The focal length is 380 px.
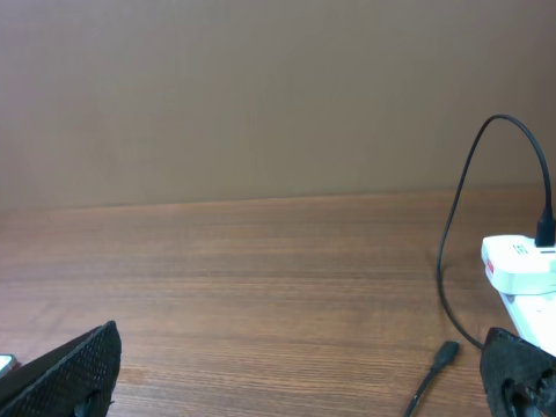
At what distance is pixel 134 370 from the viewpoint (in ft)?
1.146

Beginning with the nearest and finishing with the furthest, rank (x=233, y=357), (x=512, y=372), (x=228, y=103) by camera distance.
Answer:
(x=512, y=372)
(x=233, y=357)
(x=228, y=103)

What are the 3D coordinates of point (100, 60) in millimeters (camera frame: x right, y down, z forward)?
(-284, -237, 617)

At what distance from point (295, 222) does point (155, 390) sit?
0.299 metres

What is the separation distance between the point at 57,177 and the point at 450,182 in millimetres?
714

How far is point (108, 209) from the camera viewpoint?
733 mm

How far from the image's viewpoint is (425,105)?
535mm

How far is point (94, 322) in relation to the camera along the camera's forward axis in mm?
423

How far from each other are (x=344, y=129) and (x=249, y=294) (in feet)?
0.986

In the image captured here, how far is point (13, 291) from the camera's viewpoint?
0.517m

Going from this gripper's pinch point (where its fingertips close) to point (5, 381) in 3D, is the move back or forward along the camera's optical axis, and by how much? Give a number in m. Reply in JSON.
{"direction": "back", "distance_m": 0.027}

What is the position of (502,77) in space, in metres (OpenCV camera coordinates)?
(0.310, -0.182, 0.495)

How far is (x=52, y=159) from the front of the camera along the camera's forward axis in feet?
2.382

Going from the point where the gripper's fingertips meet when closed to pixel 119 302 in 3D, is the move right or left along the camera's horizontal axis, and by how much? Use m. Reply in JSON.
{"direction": "left", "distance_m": 0.189}

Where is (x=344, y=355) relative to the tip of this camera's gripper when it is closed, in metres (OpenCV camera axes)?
(0.052, 0.092, 0.227)

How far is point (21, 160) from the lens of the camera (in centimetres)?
74.4

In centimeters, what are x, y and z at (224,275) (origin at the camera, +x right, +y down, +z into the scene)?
(-6.5, 8.1, 46.4)

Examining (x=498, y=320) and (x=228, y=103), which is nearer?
(x=498, y=320)

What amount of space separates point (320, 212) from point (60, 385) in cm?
51.3

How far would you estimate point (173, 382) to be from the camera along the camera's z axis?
32.7 cm

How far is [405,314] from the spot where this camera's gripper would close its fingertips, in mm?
289

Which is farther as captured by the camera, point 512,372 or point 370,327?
point 370,327

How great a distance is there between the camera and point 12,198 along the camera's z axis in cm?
79.4

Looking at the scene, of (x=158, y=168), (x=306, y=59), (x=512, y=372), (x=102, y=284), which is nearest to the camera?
(x=512, y=372)

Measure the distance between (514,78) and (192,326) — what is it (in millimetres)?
520

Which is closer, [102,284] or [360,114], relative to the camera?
[102,284]

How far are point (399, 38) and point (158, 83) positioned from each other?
0.376m
